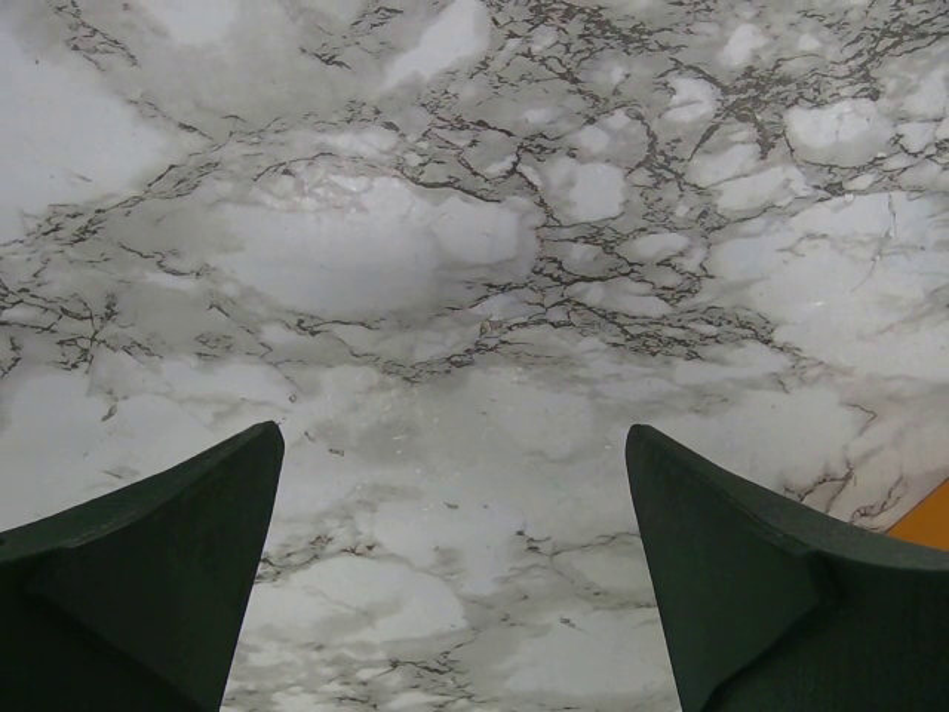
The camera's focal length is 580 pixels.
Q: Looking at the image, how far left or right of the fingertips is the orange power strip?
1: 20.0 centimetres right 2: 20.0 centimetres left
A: 1: 20.0 centimetres right
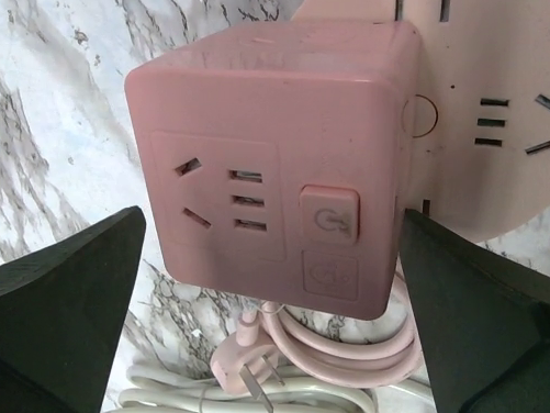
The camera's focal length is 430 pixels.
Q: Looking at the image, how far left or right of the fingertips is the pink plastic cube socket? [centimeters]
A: 0.3 centimetres right
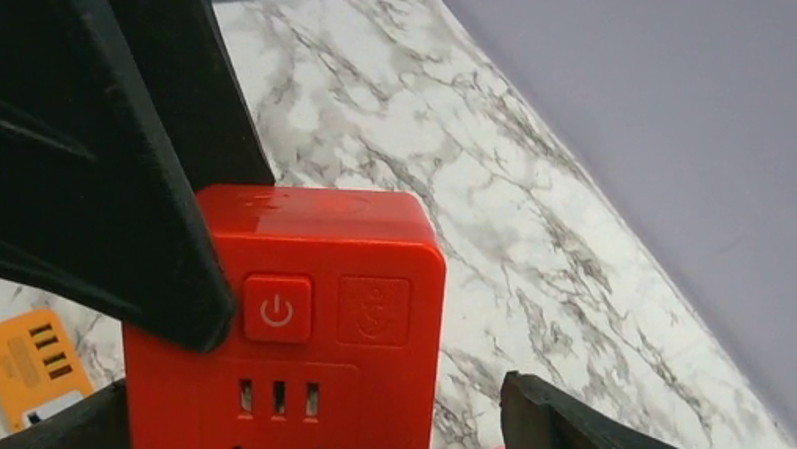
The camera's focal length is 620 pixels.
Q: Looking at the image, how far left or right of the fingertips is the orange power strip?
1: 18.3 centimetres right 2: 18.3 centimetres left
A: 2: 18.3 centimetres left
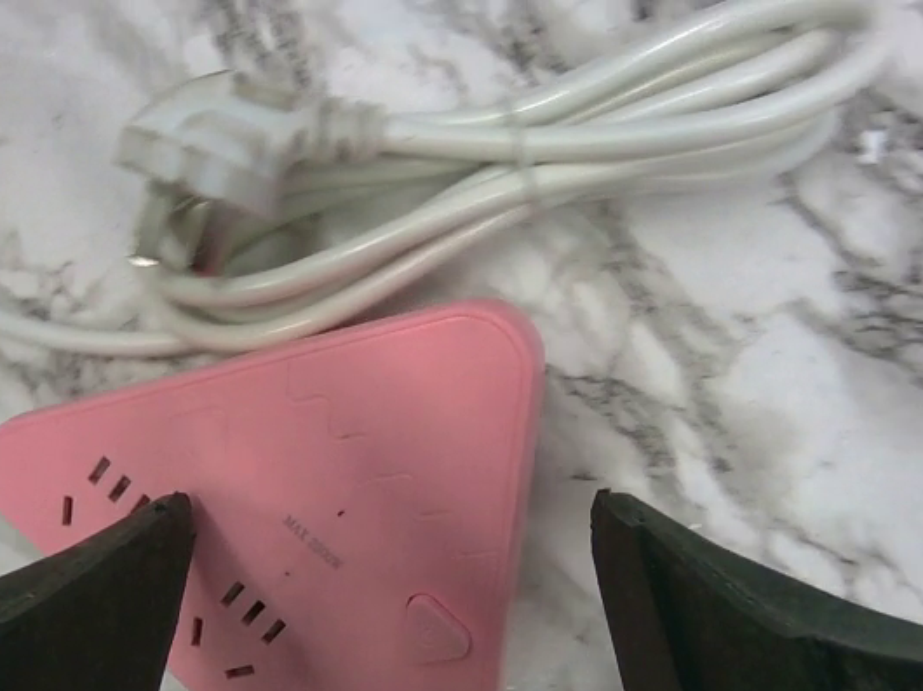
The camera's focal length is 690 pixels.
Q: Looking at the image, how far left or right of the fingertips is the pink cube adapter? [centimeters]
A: 1.0 centimetres left
